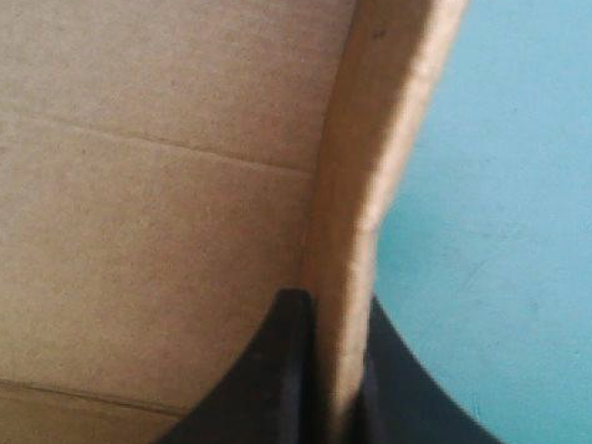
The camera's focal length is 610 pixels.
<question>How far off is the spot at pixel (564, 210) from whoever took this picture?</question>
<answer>18.1 centimetres.</answer>
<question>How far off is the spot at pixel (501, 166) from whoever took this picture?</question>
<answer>17.6 centimetres.</answer>
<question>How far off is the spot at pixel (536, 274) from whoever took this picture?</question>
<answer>18.3 centimetres.</answer>
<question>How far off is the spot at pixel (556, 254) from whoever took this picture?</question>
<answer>18.3 centimetres.</answer>
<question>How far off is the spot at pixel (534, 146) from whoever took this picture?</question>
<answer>17.6 centimetres.</answer>
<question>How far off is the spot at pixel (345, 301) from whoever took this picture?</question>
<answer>10.9 centimetres.</answer>
